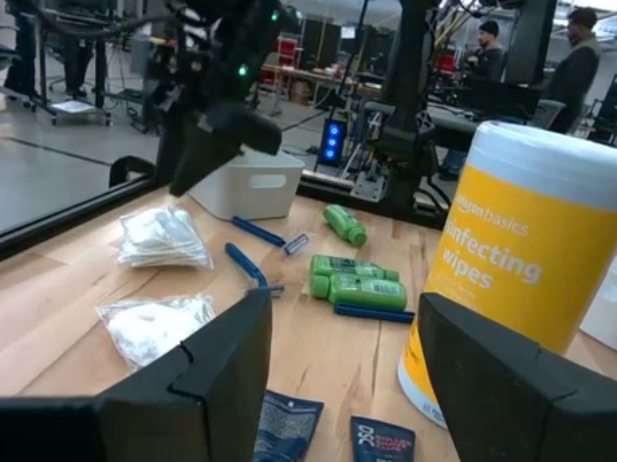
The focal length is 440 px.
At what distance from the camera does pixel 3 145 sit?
2417mm

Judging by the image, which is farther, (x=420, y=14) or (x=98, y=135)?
(x=98, y=135)

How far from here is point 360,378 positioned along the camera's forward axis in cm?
30.9

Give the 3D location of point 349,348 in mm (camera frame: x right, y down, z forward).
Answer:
(32, 92, 337)

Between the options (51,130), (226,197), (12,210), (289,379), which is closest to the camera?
(289,379)

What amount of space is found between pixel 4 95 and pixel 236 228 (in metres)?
3.547

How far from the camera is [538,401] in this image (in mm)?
60

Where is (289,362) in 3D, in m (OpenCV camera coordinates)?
(-0.014, 0.094, 0.310)

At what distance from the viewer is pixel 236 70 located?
0.346 meters

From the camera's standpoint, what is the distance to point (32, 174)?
7.080ft

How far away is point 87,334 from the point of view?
10.91 inches

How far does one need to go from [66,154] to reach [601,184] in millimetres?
2716

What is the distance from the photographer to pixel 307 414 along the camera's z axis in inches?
10.16

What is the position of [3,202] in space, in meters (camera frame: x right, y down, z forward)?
(-1.344, -0.124, 1.893)

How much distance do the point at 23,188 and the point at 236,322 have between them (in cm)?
237.6

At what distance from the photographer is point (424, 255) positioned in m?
0.550

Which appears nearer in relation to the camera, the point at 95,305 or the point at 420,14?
the point at 95,305

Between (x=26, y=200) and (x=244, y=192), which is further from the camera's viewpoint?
(x=26, y=200)

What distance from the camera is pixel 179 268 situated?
393mm

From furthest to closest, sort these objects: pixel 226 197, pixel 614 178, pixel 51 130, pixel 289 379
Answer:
pixel 51 130 > pixel 226 197 > pixel 289 379 > pixel 614 178

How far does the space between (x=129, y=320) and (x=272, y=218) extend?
0.296m

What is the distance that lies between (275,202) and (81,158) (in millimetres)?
2279
